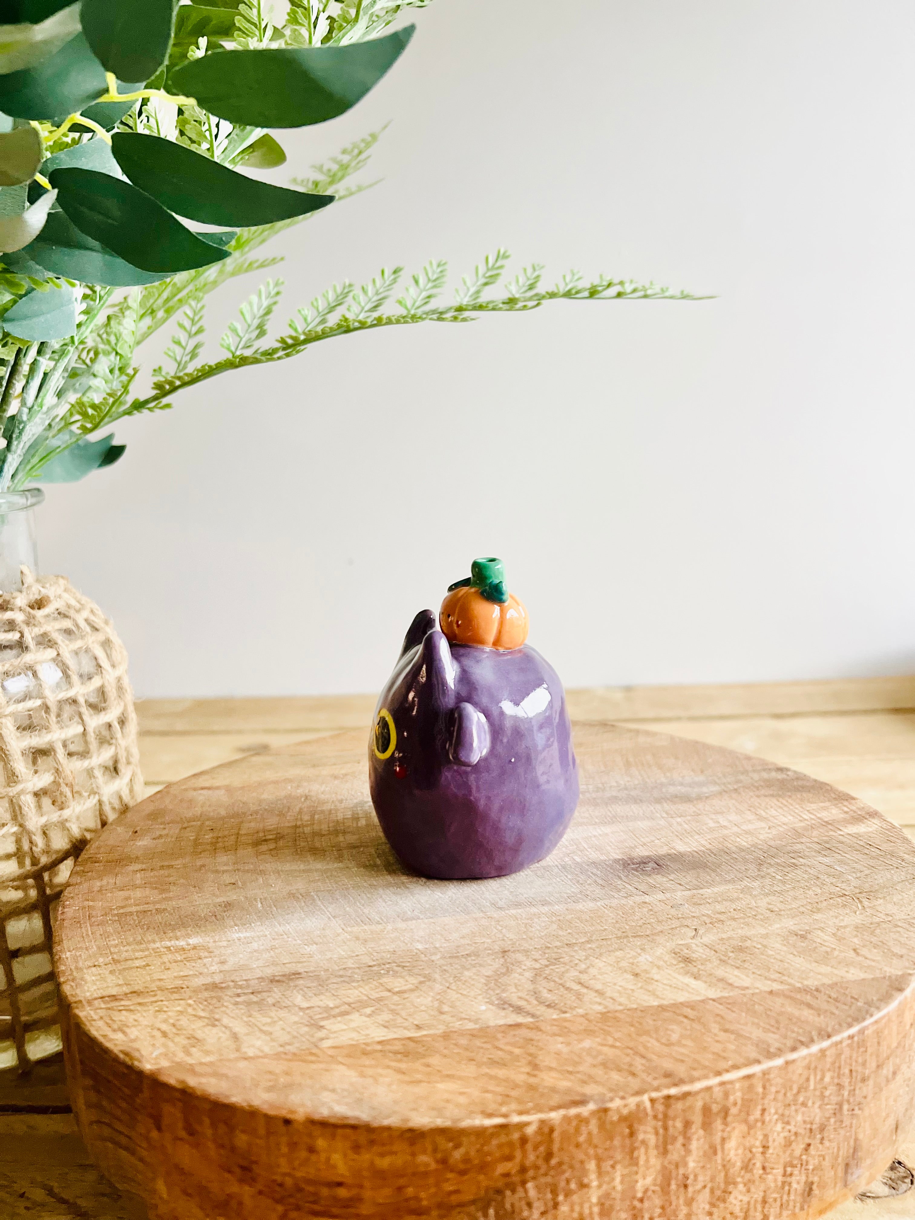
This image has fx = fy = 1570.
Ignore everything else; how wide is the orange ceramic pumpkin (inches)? approximately 0.8 inches
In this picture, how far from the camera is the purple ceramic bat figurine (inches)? approximately 14.4 inches
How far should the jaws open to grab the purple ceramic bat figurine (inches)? approximately 1.9 inches
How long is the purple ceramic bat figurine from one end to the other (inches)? approximately 3.0 inches
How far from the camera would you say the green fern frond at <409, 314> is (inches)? approximately 14.9 inches
